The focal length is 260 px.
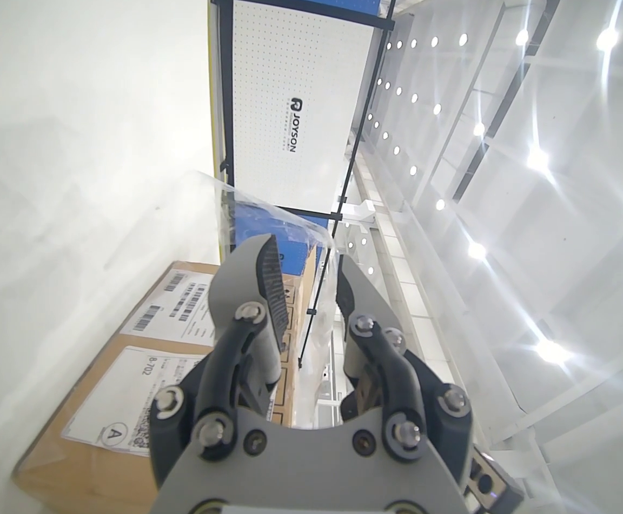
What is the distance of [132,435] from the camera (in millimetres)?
154

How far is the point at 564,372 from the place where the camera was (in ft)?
11.32

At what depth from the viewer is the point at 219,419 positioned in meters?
0.06

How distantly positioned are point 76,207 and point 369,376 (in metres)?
0.21

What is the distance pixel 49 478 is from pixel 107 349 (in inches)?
3.53

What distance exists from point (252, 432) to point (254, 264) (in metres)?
0.06

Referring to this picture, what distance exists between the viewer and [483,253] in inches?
190.75

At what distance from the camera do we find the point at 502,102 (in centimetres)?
457.4

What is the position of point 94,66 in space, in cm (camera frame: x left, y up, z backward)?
(14.3, 12.6, -16.0)

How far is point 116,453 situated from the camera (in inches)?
5.67

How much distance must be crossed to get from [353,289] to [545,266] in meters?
5.31

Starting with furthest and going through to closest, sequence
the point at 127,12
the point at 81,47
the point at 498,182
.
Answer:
the point at 498,182
the point at 127,12
the point at 81,47

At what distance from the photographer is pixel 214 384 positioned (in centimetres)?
6.8

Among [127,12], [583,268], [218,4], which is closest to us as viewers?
[127,12]

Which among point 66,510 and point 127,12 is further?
point 127,12

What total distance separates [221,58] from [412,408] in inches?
92.64

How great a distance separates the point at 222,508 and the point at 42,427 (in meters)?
0.19

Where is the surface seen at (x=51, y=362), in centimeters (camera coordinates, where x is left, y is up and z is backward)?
(16.9, -6.9, -15.7)

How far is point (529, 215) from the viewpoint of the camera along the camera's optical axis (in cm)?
420.7

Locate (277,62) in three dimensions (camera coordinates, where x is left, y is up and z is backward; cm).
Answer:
(24.2, 137.2, -179.7)

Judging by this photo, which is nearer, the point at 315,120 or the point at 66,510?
the point at 66,510

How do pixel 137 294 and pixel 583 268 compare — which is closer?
pixel 137 294

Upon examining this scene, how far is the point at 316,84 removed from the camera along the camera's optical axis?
6.161 ft
